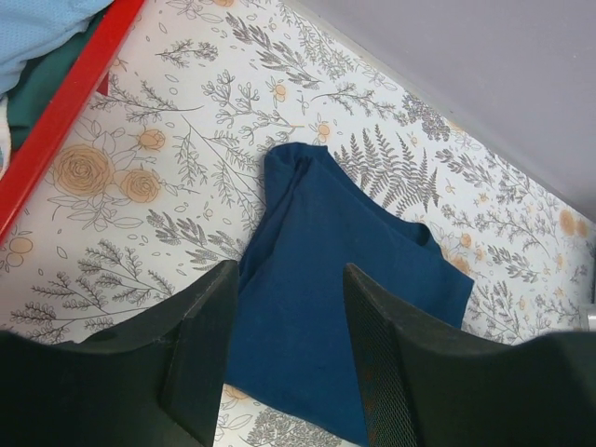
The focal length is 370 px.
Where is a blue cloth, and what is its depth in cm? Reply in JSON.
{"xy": [291, 351], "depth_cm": 31.0}
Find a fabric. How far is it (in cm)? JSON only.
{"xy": [44, 74], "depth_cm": 20.4}
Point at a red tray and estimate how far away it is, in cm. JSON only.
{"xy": [30, 163], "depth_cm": 18.5}
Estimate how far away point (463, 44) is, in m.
0.38
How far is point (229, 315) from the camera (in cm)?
13.4
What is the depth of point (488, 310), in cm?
43.9
